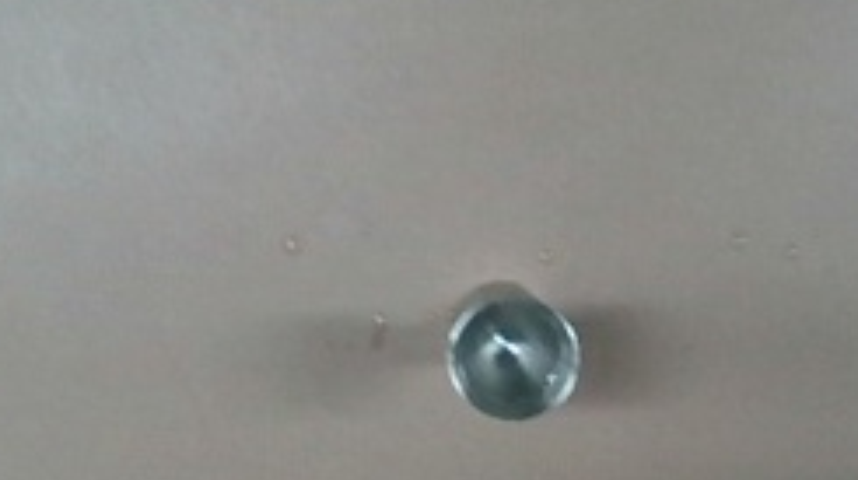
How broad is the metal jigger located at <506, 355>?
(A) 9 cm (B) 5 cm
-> B
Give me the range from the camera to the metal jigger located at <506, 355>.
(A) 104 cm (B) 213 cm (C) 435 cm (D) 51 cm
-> D
